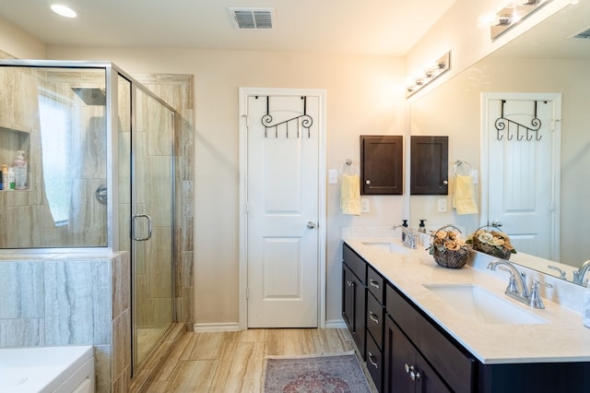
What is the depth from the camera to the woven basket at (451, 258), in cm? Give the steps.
Edge pixels: (432, 255), (469, 254)
Physical span across the view ~ 22.1 cm
Apparent span = sqrt((469 - 432)**2 + (255 - 254)**2) = 37 px
Focal length ~ 280 px
Distance = focal length * physical span / apparent span = 280 * 22.1 / 37 = 167.2 cm
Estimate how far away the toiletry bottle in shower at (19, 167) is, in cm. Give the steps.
Edge pixels: (19, 150), (20, 189)
Physical span across the view ~ 27.6 cm
Apparent span = sqrt((20 - 19)**2 + (189 - 150)**2) = 39 px
Distance = focal length * physical span / apparent span = 280 * 27.6 / 39 = 198.2 cm
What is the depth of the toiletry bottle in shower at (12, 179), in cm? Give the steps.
Edge pixels: (10, 166), (12, 189)
Physical span across the view ~ 15.9 cm
Apparent span = sqrt((12 - 10)**2 + (189 - 166)**2) = 23 px
Distance = focal length * physical span / apparent span = 280 * 15.9 / 23 = 193.6 cm
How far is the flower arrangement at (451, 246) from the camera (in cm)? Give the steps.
Edge pixels: (448, 224), (448, 268)
Physical span across the view ~ 26.4 cm
Apparent span = 268 - 224 = 44 px
Distance = focal length * physical span / apparent span = 280 * 26.4 / 44 = 168.0 cm
